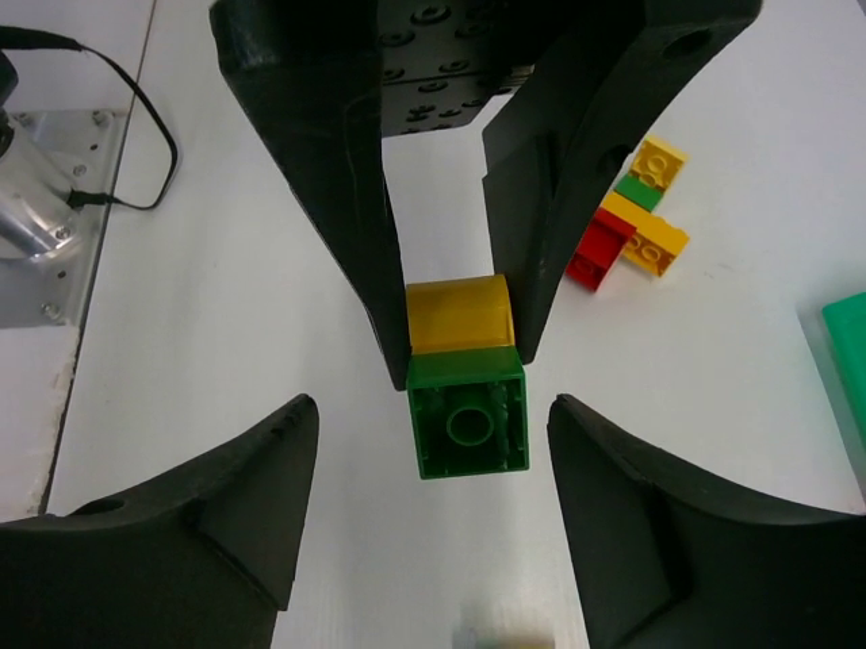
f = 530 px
**If this image were projected onto a thin translucent screen, which side of the yellow lego at (458,314) would the yellow brick at (656,165) seem to be on, right or left, to someone standing behind the screen?**
Left.

**If the image is covered over from the top downward, is the yellow brick at (656,165) hidden before the yellow lego at (458,314)?**
Yes.

**In a depth map from this camera where larger values mean farther, would the yellow brick at (656,165) have a larger value than the yellow lego at (458,314)?**
Yes.

**If something moved straight from the lens to each object at the same pace, which trip, to the yellow brick at (656,165) or the yellow lego at (458,314), would be slower?**
The yellow brick.

**If the picture loses rows of pixels from its bottom, does the yellow brick at (656,165) outlast the yellow lego at (458,314)?**
Yes.

**If the yellow lego at (458,314) had been mistakenly moved to exactly where the yellow brick at (656,165) is, which way would it need to go back in the image, left or right?**
Left.

